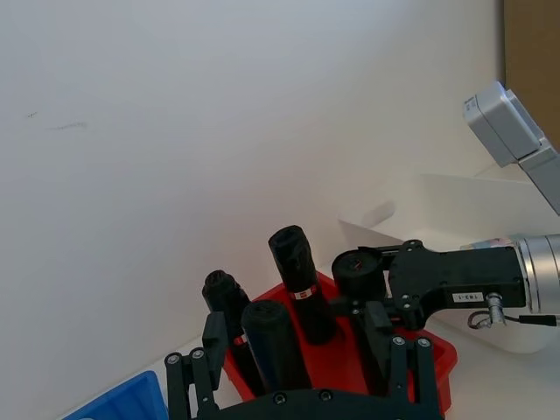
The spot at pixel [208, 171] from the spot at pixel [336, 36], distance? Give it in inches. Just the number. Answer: 12.1
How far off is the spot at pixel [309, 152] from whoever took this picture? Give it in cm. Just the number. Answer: 58.1
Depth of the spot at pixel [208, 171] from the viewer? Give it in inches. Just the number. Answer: 19.9
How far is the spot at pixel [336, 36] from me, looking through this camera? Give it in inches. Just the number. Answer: 22.3
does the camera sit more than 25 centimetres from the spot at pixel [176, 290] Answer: Yes.
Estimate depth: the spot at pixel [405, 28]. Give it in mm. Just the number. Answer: 631
